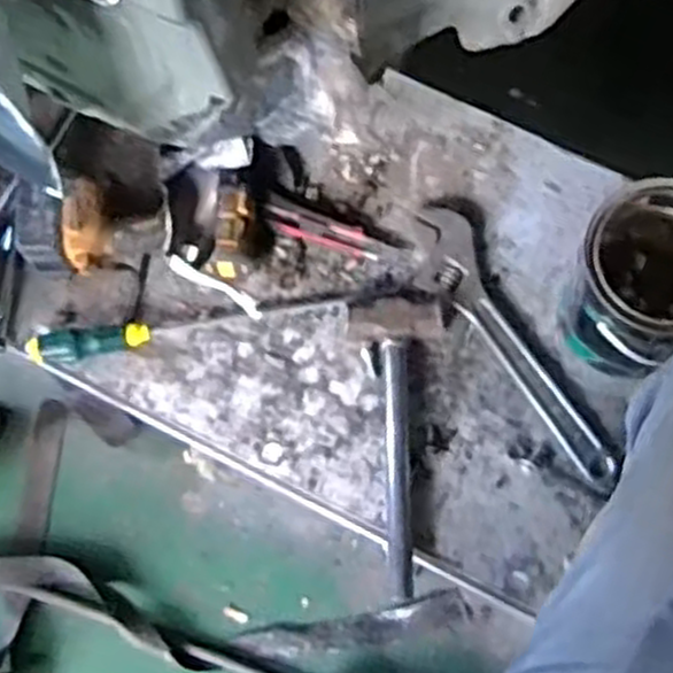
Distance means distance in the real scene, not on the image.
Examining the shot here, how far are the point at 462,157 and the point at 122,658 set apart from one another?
36.72 inches

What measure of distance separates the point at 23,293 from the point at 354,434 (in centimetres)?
40.0

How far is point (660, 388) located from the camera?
590 millimetres

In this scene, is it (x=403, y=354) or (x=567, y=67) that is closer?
(x=403, y=354)

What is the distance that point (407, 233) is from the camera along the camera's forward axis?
3.371 ft

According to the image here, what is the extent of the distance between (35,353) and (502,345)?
504 millimetres

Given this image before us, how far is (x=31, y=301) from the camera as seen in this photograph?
3.399 feet

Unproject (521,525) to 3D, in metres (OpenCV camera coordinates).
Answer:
(0.195, 0.198, 0.929)

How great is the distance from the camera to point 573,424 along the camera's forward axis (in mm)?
953

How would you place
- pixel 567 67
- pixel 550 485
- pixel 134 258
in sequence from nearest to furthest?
pixel 550 485 < pixel 134 258 < pixel 567 67

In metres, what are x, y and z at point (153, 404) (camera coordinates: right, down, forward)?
(-0.200, 0.076, 1.007)

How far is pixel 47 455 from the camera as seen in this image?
1.530 m

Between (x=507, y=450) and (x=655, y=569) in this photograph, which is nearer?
(x=655, y=569)

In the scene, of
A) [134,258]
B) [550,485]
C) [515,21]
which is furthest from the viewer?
[134,258]

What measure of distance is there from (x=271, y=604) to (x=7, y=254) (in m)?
0.701

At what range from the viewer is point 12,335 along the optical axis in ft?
3.385

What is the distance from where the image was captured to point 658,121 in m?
1.636

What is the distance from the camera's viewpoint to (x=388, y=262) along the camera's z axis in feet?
3.365

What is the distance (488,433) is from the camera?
0.960 m

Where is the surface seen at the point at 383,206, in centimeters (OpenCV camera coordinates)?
(5.4, -14.8, 105.7)

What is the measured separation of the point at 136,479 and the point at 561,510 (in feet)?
2.695

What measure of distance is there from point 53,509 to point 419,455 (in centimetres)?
79.7
